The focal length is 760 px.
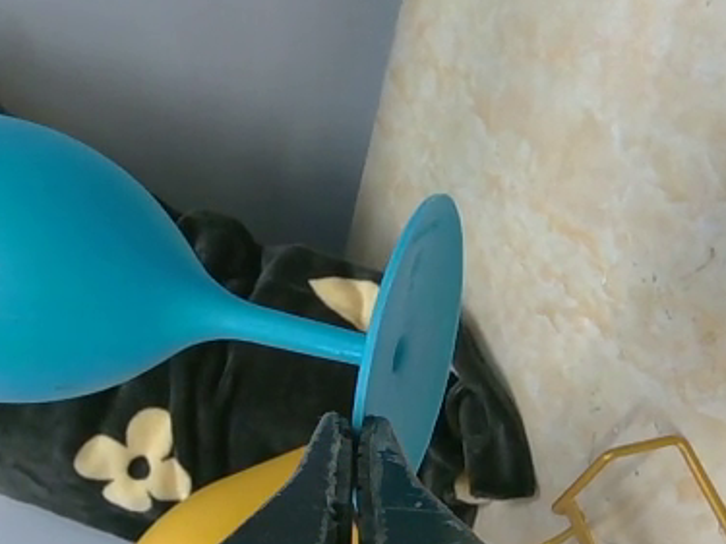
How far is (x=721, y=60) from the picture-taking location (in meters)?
0.33

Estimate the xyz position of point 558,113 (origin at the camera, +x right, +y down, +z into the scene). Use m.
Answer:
(0.112, -0.090, 0.442)

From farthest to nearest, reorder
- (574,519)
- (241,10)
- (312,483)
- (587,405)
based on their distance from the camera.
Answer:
(241,10) > (587,405) > (574,519) > (312,483)

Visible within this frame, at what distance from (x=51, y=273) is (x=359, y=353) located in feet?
0.23

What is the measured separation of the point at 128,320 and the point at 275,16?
1.727 ft

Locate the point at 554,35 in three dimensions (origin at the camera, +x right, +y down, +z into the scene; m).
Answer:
(0.108, -0.132, 0.440)

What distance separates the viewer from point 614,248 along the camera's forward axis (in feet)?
1.34

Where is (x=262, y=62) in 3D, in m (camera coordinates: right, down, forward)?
(-0.089, -0.182, 0.680)

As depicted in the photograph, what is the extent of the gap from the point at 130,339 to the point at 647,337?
0.29 meters

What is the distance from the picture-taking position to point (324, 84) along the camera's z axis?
2.351 ft

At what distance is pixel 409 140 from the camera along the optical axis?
2.082ft

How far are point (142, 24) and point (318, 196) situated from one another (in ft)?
0.86

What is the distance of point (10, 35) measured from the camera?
590mm

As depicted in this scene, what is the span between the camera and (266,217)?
0.81 meters

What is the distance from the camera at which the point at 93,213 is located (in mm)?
179

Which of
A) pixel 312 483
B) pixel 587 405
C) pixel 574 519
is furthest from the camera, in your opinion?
pixel 587 405

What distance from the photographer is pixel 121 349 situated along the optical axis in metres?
0.18

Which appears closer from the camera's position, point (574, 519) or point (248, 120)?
point (574, 519)

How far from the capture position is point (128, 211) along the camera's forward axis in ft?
0.61

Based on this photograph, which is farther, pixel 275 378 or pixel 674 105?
pixel 275 378

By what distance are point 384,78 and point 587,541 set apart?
0.43m

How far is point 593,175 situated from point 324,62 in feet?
1.15

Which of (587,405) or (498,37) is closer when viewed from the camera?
(587,405)
